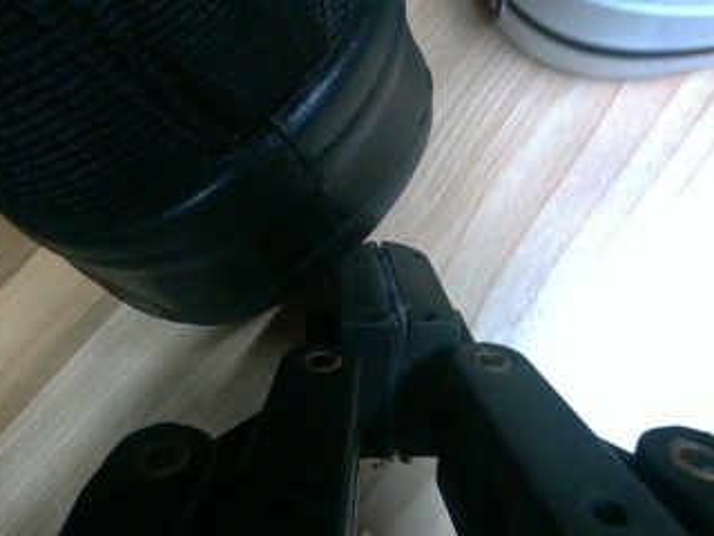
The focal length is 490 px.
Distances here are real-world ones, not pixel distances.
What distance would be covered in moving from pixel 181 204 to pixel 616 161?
0.102 m

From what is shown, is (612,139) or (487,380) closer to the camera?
(487,380)

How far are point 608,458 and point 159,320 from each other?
97mm

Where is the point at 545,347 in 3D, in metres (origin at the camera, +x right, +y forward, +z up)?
(0.042, 0.110, -0.018)

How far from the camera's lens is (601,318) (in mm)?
111

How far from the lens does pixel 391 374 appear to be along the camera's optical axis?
0.253ft

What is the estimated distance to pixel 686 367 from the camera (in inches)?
4.23

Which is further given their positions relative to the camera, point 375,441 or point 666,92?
point 666,92

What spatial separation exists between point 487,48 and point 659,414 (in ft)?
0.315

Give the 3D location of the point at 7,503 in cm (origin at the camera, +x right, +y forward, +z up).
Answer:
(-8.1, 10.8, -5.5)

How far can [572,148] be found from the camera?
12.0 centimetres

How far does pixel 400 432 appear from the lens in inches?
3.19

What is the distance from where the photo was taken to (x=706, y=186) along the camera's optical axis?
116 mm

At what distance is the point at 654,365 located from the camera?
0.108 meters

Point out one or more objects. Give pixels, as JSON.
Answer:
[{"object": "black shoe", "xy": [195, 168]}]

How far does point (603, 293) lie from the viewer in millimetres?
112

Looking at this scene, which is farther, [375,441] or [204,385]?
[204,385]
